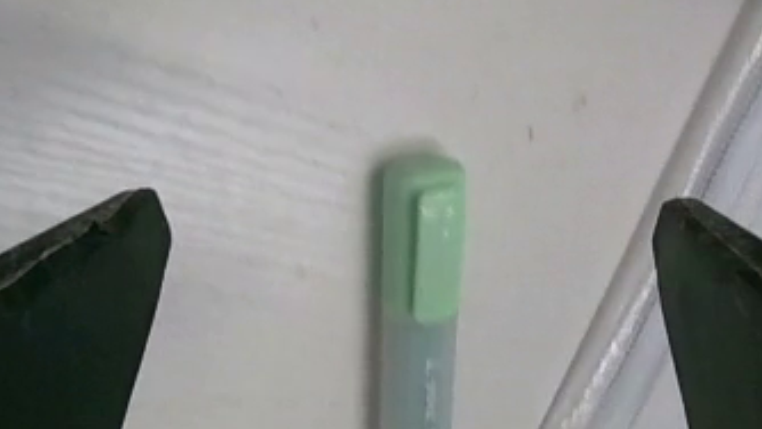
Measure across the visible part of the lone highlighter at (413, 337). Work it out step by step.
Actual size ~ 2.2 cm
Opposite edges: (381, 337), (454, 338)
Size in the image = sqrt((454 - 381)**2 + (338 - 337)**2) = 73 px
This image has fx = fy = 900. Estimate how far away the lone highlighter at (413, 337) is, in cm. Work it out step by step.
Distance from the camera = focal length * actual size / size in the image = 900 * 2.2 / 73 = 27.1 cm
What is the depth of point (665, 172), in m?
0.305
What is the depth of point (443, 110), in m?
0.250
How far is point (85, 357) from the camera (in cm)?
12.0
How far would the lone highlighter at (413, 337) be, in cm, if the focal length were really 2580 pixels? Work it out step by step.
Distance from the camera = focal length * actual size / size in the image = 2580 * 2.2 / 73 = 77.8 cm
